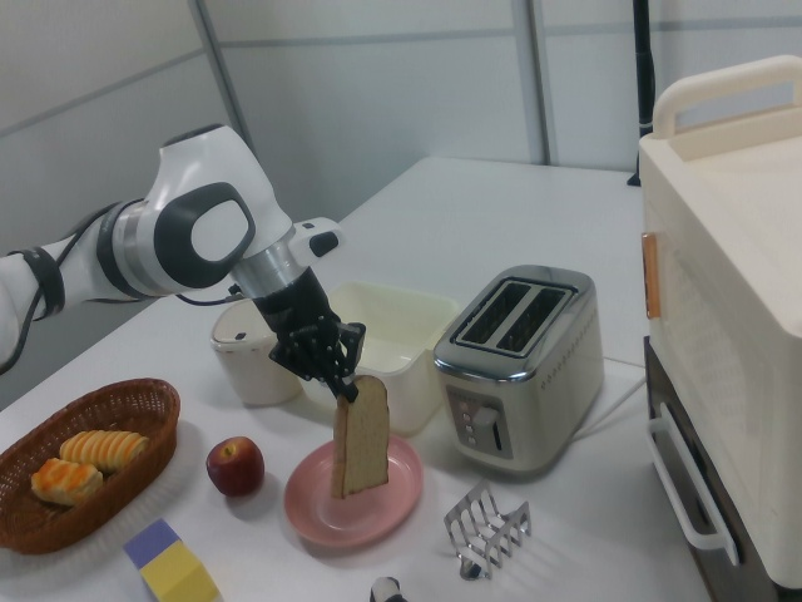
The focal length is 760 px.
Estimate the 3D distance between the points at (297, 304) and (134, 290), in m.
0.170
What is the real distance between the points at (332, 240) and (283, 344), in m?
0.146
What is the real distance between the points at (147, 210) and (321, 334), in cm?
24.5
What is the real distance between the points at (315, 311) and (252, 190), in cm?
15.3
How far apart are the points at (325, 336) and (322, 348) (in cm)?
1.3
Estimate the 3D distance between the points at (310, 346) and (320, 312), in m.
0.055
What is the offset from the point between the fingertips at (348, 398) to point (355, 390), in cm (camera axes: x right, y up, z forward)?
0.9, 1.1, -1.6
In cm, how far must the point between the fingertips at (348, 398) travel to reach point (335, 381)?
3.0
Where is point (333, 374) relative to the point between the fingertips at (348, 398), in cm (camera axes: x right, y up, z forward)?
-1.5, 3.2, -3.4
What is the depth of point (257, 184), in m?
0.777
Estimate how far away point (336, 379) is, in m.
0.898
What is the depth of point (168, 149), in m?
0.745
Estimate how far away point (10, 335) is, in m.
0.564
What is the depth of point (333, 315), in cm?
86.4
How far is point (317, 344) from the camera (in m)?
0.863
